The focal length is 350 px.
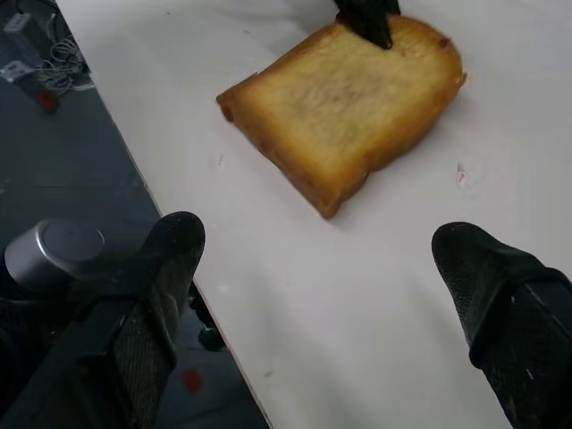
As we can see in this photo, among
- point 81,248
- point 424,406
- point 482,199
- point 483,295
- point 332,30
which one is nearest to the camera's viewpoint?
point 483,295

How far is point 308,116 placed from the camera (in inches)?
8.38

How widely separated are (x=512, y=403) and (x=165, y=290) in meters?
0.07

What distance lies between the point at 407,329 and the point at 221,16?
28.9cm

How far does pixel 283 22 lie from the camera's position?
289mm

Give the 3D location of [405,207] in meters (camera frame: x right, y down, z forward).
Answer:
(0.070, -0.004, 0.198)

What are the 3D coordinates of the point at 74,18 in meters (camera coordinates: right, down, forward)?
(-0.198, -0.189, 0.330)

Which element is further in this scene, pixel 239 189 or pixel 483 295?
pixel 239 189

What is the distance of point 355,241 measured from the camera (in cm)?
19.1

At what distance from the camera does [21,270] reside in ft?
1.09

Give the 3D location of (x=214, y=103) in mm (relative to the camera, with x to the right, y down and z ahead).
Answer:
(-48, -81, 254)

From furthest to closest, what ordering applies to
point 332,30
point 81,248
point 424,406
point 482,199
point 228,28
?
point 81,248, point 228,28, point 332,30, point 482,199, point 424,406

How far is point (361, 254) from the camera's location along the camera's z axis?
0.19 m

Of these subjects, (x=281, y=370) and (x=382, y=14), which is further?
(x=382, y=14)

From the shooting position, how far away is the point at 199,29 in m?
0.30

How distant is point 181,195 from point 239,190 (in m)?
0.04

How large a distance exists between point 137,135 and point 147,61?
0.265ft

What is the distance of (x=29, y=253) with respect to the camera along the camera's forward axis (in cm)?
33.6

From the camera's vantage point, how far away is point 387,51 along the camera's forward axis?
0.23 metres

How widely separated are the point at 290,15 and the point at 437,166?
183 millimetres

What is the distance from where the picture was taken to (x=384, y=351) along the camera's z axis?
0.16 meters

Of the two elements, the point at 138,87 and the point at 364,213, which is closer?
the point at 364,213
